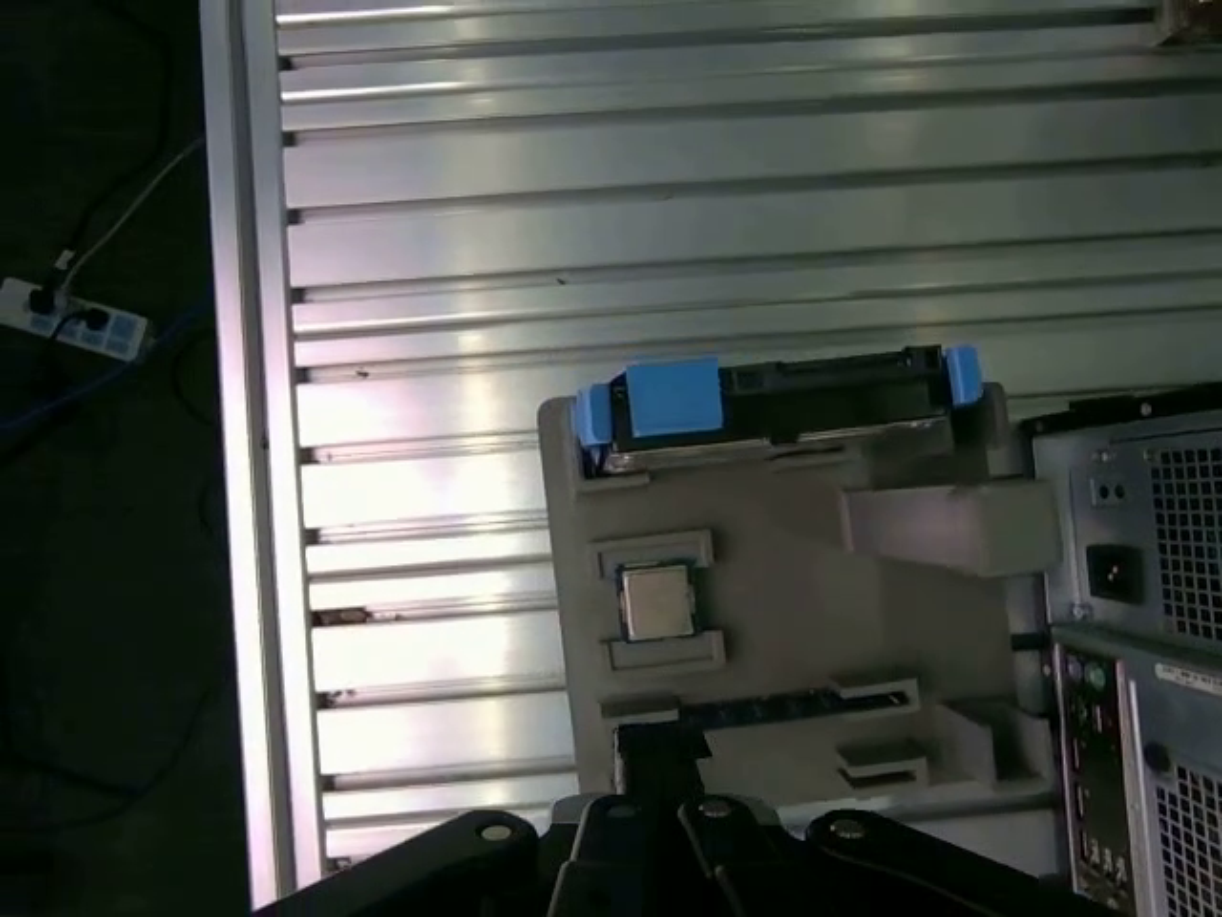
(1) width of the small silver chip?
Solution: 1.3 inches
